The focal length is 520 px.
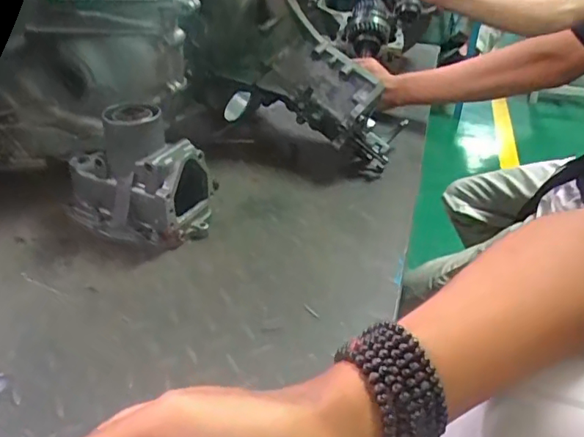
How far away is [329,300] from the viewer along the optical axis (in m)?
0.515

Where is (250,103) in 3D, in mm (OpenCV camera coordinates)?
(-68, -191, 863)

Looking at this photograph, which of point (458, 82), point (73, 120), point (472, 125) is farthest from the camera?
point (472, 125)

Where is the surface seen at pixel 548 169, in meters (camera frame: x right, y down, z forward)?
(0.509, -0.098, 1.038)

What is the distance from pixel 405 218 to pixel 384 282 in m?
0.182

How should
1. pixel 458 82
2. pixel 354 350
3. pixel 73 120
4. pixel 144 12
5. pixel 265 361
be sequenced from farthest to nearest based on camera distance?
1. pixel 458 82
2. pixel 73 120
3. pixel 144 12
4. pixel 265 361
5. pixel 354 350

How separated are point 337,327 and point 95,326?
0.741 ft

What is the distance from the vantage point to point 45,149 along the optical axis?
2.325 feet

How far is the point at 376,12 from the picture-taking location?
0.876 m

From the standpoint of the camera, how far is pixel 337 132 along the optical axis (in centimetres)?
70.5

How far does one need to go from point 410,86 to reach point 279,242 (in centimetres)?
38.1

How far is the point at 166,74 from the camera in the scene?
67.0 cm

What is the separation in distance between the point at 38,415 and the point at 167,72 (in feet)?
1.411

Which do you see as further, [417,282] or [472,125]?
[472,125]

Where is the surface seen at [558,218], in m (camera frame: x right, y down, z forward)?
(0.172, 0.000, 0.336)

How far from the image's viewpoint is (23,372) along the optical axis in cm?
44.2

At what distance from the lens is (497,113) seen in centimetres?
168.4

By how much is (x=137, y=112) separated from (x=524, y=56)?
51.3 cm

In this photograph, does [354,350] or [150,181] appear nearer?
[354,350]

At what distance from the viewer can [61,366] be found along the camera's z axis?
1.465 ft

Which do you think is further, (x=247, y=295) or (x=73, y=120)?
(x=73, y=120)

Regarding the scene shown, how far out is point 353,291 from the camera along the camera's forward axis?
527mm

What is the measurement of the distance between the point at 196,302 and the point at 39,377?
15.0cm
